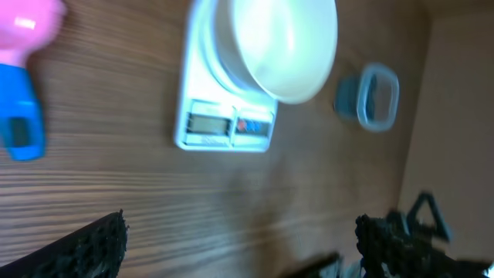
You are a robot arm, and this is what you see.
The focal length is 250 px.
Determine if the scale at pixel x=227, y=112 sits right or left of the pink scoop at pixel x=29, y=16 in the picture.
right
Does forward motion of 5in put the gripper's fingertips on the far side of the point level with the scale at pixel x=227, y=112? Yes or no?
no
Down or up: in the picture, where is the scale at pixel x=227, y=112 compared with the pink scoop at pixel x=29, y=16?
down
